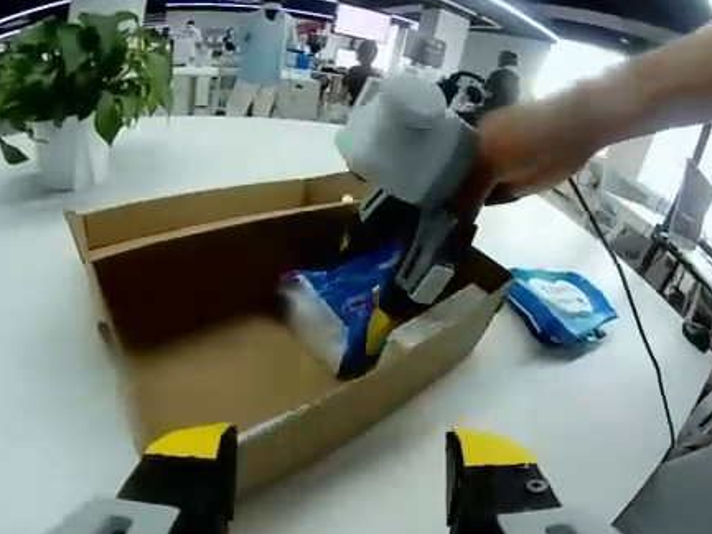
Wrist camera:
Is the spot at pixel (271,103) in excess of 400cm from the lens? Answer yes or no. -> No
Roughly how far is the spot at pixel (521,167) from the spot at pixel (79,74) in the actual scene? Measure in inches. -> Close to 20.6in.
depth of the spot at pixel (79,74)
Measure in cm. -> It's about 30.1cm away.
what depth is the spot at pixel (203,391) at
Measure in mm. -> That's 220mm.
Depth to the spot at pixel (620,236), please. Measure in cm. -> The spot at pixel (620,236) sits about 177.8cm away.
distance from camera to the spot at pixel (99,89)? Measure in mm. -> 346mm or so.
